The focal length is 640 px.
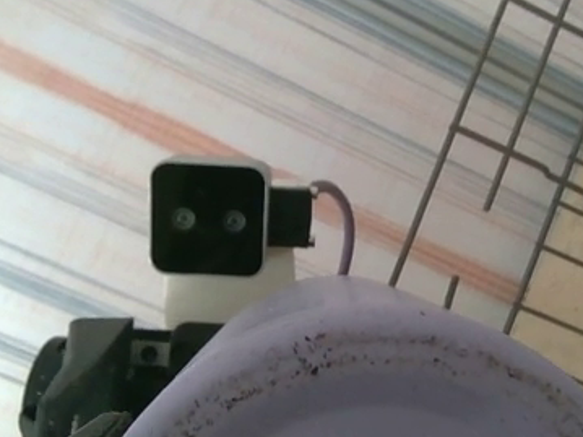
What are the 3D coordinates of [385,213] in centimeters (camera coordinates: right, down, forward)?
(11.8, -0.6, 78.9)

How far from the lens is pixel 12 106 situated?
77.0cm

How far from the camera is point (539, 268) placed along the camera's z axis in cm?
73.3

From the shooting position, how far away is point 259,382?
63 mm

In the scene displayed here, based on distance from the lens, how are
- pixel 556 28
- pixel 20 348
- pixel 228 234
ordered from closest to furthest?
1. pixel 228 234
2. pixel 556 28
3. pixel 20 348

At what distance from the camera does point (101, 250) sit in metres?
0.768

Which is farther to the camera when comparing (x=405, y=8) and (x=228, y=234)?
(x=405, y=8)

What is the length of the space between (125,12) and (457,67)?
0.407 meters

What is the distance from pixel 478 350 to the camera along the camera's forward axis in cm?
6.3

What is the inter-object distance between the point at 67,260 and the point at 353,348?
751mm

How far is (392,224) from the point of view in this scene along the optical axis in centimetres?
78.9

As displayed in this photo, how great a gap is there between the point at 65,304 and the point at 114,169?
166 mm

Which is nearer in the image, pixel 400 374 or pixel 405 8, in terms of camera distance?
pixel 400 374

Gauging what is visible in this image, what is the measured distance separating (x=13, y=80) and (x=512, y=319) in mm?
639

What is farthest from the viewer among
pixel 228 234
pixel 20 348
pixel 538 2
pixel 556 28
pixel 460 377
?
pixel 20 348

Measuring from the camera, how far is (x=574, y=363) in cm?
57.8

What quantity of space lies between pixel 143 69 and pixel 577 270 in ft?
1.790

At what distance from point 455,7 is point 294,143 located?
250 millimetres

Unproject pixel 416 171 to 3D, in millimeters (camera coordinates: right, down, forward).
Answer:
(158, -59, 794)

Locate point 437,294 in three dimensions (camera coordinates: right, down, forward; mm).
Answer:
(184, 96, 787)

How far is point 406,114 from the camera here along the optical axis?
79.6 cm

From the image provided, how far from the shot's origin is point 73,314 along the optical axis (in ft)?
2.502

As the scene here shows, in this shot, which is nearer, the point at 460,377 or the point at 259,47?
the point at 460,377
